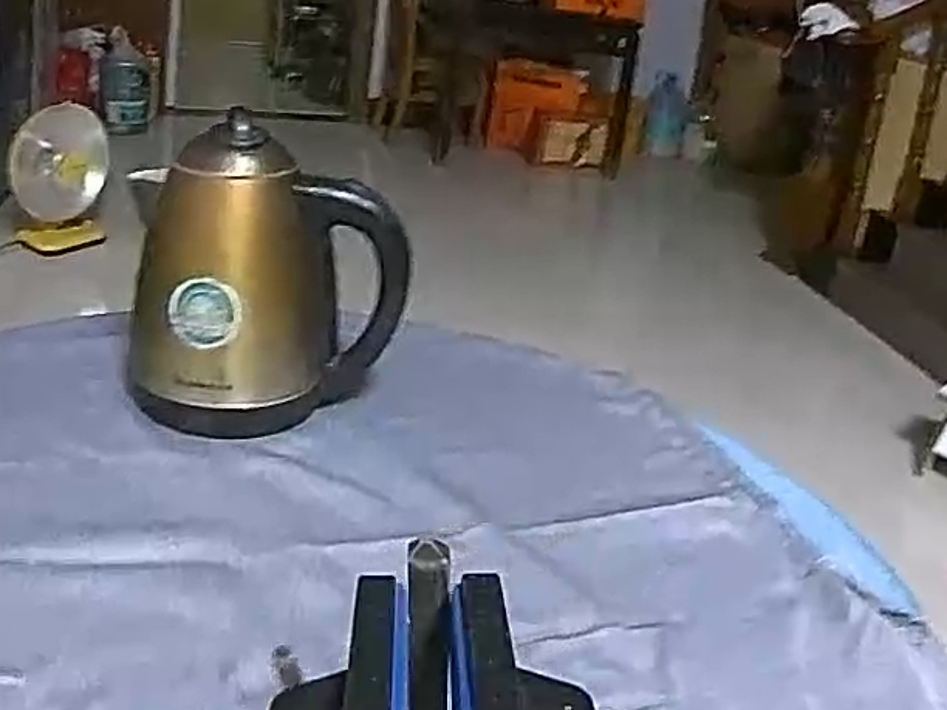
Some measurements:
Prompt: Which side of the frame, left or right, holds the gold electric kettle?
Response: left

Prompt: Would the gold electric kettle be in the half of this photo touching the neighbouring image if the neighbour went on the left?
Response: yes

